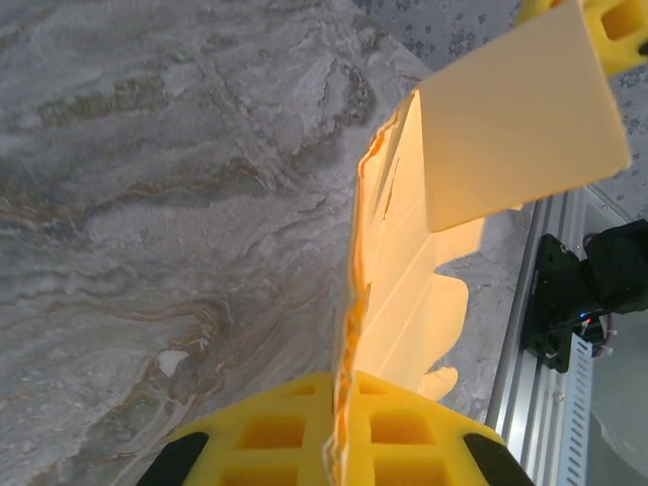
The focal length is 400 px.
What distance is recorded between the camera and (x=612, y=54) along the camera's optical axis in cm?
13.2

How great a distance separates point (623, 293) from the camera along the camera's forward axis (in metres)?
0.419

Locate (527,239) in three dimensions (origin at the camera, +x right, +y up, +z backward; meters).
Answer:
(0.285, 0.006, -0.569)

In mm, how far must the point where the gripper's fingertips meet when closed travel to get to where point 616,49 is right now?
143

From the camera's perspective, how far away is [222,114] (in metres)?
0.423

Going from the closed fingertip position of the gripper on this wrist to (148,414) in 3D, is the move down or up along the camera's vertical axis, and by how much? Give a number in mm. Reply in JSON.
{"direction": "down", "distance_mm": 88}

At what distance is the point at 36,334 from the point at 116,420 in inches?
3.24

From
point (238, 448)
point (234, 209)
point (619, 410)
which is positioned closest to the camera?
point (238, 448)

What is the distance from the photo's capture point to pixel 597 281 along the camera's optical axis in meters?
0.448

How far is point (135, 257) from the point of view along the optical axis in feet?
1.065

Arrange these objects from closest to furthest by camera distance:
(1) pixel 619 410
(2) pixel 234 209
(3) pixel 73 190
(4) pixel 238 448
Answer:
(4) pixel 238 448 < (3) pixel 73 190 < (2) pixel 234 209 < (1) pixel 619 410

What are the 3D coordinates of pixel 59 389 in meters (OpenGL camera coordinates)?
(-0.184, -0.099, -0.268)

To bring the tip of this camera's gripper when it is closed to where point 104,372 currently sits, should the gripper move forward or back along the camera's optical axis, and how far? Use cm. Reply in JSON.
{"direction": "forward", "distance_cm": 19.0}

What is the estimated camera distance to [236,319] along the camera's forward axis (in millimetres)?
341

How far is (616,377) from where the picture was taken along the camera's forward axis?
530 mm

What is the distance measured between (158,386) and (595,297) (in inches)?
18.52

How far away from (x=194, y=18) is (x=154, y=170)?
8.76 inches

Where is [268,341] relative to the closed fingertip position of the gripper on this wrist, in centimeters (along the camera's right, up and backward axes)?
(-5.3, -5.0, -25.2)

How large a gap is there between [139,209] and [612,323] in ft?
2.076

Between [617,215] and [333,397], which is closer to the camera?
[333,397]

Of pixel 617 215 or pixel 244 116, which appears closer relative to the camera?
pixel 244 116

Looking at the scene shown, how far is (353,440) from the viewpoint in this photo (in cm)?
6.1

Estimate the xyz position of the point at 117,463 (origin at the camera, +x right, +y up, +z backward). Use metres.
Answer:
(-0.142, -0.148, -0.265)

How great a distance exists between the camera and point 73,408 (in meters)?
0.267

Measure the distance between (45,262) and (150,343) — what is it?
0.099 m

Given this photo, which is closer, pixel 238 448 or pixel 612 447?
pixel 238 448

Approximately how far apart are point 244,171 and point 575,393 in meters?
0.473
